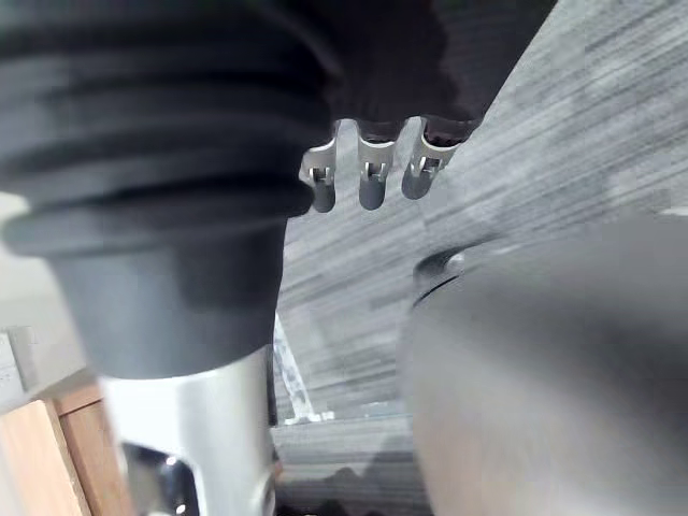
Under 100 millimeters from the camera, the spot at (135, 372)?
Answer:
yes
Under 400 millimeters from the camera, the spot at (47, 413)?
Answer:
no
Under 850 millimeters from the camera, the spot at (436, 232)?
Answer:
yes
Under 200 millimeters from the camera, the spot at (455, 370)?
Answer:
yes
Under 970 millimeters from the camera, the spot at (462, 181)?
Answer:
yes
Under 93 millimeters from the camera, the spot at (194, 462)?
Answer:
yes
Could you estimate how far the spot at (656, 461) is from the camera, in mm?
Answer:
roughly 89 millimeters
